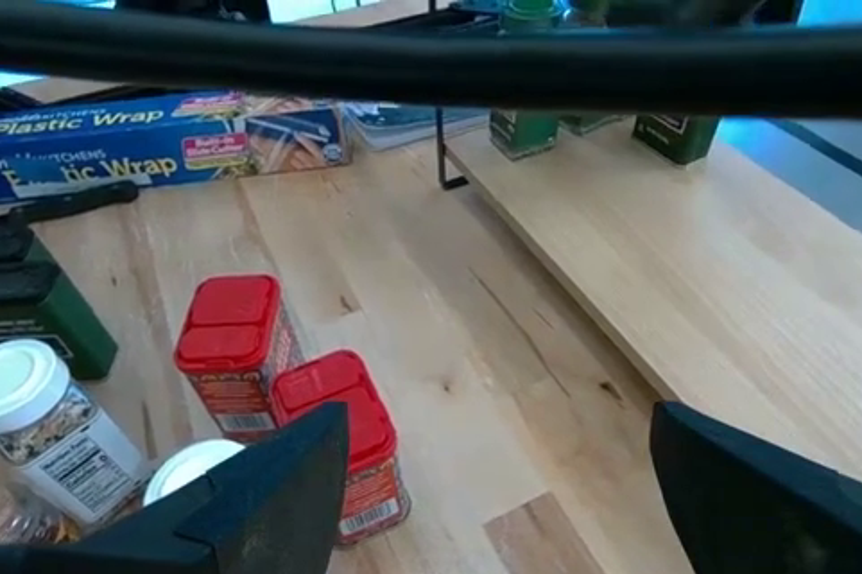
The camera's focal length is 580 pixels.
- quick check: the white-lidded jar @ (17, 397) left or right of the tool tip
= left
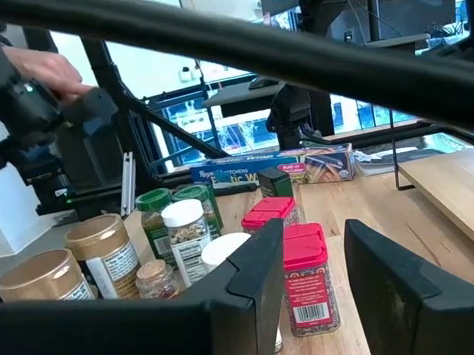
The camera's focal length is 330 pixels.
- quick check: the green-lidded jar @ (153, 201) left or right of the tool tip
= left
